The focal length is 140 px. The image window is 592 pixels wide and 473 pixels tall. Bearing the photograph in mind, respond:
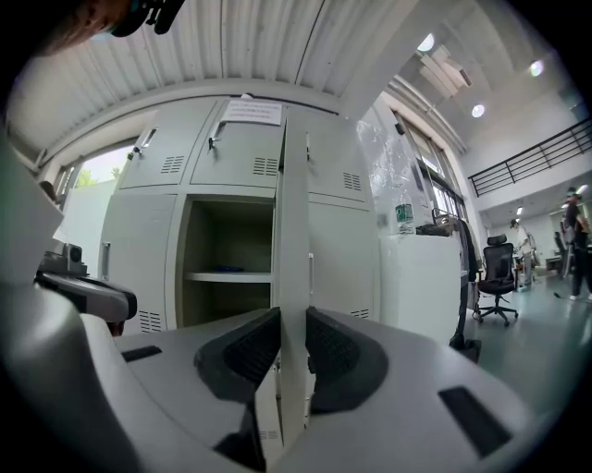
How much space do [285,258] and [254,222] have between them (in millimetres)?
548

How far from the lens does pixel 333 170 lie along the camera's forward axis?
1.417ft

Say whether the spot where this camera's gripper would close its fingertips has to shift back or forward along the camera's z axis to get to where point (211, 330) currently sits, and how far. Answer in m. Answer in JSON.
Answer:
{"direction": "back", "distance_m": 0.050}

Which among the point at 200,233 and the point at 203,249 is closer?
the point at 200,233

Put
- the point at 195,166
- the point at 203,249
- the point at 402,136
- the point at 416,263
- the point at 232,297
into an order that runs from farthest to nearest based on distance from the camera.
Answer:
the point at 402,136 → the point at 232,297 → the point at 203,249 → the point at 416,263 → the point at 195,166

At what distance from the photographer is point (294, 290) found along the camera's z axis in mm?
107

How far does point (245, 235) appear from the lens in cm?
70.3

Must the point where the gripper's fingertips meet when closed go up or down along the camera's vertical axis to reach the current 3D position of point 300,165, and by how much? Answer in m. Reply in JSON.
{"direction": "up", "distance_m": 0.123}

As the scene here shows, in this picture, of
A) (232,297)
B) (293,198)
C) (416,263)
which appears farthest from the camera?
(232,297)

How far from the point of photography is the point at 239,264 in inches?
26.47

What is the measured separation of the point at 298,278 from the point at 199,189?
1.224 feet

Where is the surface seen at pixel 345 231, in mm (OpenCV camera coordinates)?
(148, -23, 398)

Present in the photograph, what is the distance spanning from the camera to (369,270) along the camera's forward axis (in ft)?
1.297

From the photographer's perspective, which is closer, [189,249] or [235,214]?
[189,249]

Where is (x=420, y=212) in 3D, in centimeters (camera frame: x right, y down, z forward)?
(65.0, -13.7, 57.8)

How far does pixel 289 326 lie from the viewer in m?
0.103

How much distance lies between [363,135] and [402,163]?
284 millimetres

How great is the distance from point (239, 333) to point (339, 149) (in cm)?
59.2

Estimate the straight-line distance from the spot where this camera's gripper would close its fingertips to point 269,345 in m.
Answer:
0.034

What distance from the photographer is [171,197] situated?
297 millimetres

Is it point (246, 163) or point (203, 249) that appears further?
point (203, 249)

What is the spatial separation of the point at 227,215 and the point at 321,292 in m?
0.432

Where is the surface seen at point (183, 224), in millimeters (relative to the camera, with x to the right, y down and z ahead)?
(-290, -40, 306)

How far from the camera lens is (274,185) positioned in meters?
0.373

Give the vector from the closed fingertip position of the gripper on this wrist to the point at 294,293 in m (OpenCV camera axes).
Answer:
(0.006, -0.010, 0.000)

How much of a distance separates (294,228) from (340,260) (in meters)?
0.300

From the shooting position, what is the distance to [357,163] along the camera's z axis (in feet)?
1.537
